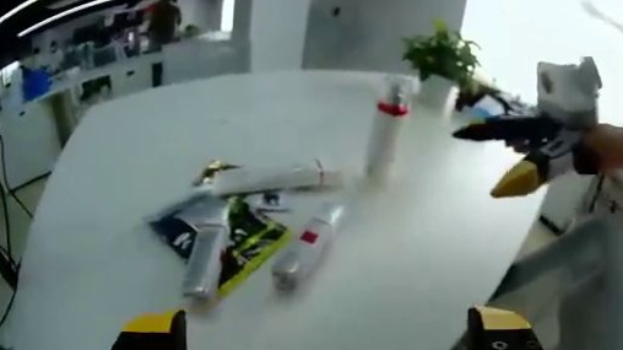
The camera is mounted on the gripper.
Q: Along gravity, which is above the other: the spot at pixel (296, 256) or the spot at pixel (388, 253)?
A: the spot at pixel (296, 256)
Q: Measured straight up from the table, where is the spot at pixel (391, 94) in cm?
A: approximately 14.4 centimetres
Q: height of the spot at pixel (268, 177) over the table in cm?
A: approximately 1.9 centimetres
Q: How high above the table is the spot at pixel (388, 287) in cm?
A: approximately 0.0 centimetres
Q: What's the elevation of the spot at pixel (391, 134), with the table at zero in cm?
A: approximately 9.0 centimetres
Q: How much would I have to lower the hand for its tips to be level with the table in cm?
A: approximately 10.1 centimetres
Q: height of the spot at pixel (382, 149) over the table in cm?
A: approximately 6.3 centimetres
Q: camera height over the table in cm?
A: approximately 21.7 centimetres
